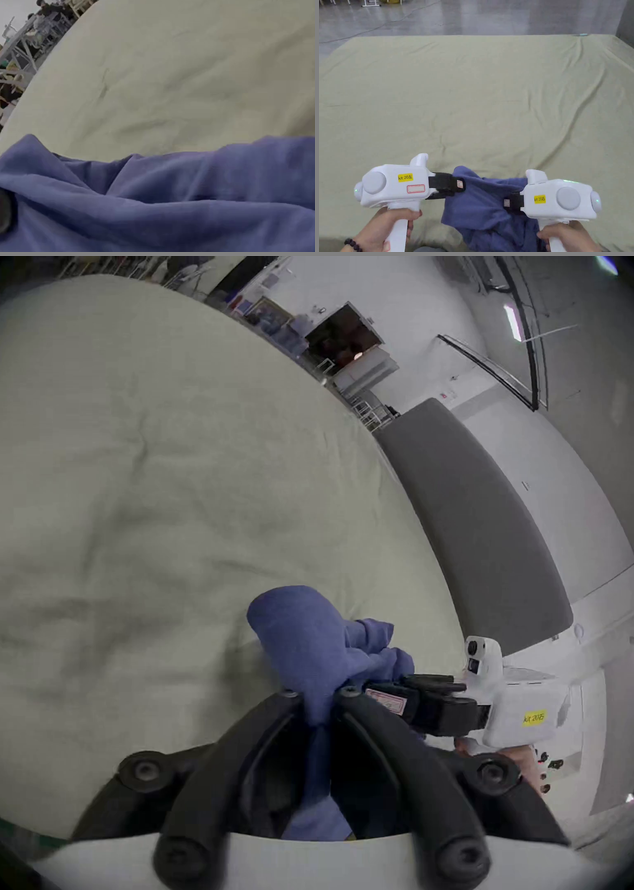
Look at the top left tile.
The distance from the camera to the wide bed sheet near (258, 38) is 21.6cm.
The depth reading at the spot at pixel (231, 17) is 27.0cm.
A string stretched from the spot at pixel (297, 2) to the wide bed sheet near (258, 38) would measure 8.4cm.
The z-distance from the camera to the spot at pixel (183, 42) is 30.0cm.
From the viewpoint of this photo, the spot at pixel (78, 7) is 475.2cm away.
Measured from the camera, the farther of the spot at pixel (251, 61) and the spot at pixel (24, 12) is the spot at pixel (24, 12).
